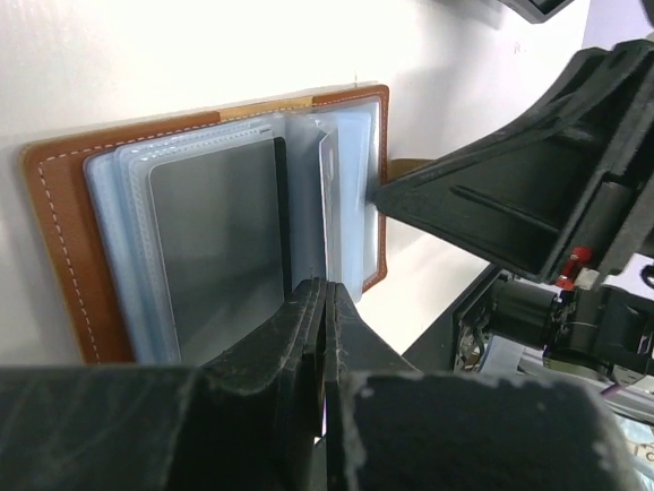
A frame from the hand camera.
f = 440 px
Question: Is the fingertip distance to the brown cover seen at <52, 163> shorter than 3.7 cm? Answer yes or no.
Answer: no

